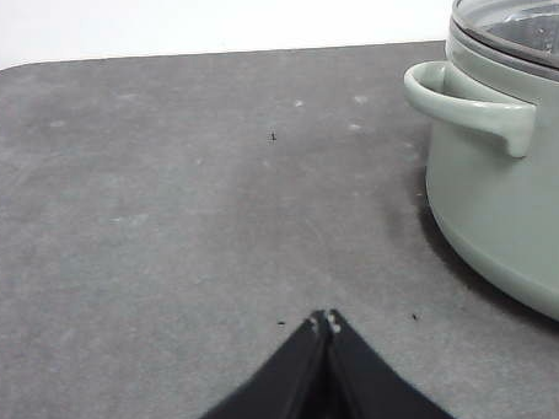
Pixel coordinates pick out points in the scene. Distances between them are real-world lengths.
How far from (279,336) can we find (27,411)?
0.404ft

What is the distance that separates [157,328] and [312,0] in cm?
56.3

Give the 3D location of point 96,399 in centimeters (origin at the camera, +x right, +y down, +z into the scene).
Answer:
(-8.6, 9.1, 27.3)

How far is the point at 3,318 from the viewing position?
12.96 inches

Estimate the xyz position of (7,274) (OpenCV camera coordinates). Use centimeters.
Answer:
(-16.9, 4.1, 36.5)

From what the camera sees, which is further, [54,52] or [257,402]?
[54,52]

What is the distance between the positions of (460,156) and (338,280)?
0.342 ft

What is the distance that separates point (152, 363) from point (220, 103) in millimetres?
363

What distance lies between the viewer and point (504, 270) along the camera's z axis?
0.279 metres

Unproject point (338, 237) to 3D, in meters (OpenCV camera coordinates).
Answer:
(0.040, 0.019, 0.372)

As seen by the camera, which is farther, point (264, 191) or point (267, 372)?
point (264, 191)

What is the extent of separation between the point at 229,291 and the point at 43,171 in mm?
240

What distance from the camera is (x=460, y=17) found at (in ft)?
0.948

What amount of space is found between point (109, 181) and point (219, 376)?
0.786 feet

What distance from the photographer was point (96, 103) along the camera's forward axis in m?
0.624

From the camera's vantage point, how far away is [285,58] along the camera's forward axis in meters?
0.725

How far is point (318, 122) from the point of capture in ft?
1.767

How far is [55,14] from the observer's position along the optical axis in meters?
0.738

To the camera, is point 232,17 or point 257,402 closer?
point 257,402

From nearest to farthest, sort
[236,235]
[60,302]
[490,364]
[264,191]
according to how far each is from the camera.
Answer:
[490,364] → [60,302] → [236,235] → [264,191]

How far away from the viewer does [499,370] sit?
265 millimetres

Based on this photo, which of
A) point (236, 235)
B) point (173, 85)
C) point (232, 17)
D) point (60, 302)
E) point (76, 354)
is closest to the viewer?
point (76, 354)

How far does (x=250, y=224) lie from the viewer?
39.5 cm
